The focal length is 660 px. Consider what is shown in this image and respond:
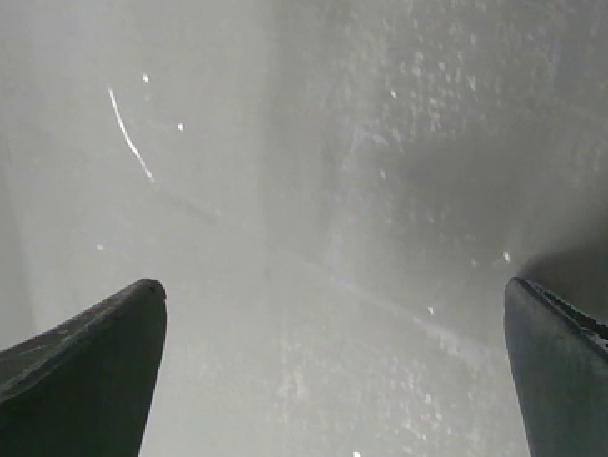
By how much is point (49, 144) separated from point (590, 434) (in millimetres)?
247

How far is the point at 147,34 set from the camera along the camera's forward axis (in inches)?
8.25

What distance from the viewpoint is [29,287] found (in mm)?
355

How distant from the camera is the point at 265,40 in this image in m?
0.175

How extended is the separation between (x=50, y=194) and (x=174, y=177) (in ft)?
0.319

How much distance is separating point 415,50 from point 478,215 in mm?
40

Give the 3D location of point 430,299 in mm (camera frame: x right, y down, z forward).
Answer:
(33, 18, 167)

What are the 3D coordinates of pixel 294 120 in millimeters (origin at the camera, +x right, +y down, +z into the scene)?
(-3, -29, 178)

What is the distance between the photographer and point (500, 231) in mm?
145

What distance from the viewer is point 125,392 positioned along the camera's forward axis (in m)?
0.124

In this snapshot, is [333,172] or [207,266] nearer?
[333,172]

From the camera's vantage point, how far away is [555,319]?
0.377 feet

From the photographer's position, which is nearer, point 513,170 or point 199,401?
point 513,170

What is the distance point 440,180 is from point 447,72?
0.084 feet

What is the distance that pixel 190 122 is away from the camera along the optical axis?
21.0 centimetres

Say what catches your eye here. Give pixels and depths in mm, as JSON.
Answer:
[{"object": "bare mat", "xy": [368, 130], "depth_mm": 161}]

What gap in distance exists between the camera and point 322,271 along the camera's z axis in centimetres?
19.2

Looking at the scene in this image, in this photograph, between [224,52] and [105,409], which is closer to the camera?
[105,409]
